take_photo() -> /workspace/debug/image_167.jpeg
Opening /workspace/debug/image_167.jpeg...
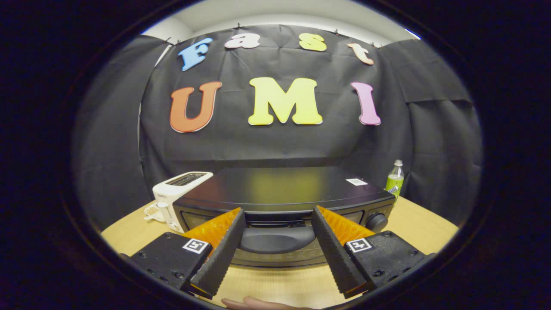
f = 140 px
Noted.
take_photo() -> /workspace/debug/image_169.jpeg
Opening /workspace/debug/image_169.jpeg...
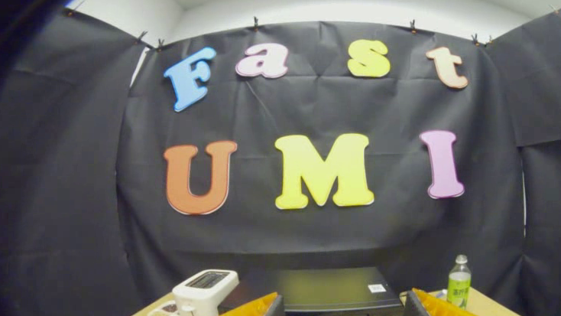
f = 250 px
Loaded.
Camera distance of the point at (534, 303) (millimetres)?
439
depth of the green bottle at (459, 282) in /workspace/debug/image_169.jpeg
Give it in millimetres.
408
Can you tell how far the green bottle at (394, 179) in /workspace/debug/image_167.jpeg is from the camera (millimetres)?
326
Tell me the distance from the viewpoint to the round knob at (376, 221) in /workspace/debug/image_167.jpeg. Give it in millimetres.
145
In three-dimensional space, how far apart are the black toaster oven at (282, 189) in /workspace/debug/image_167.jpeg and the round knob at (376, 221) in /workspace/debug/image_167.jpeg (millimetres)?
156
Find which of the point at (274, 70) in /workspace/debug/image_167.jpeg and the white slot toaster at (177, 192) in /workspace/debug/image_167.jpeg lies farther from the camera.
point at (274, 70) in /workspace/debug/image_167.jpeg
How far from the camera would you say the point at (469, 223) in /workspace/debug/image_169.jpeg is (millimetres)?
739
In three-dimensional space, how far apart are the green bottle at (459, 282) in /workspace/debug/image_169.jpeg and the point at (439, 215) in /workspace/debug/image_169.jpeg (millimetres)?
398
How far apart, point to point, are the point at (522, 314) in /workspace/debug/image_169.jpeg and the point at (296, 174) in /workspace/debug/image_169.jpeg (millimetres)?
1269
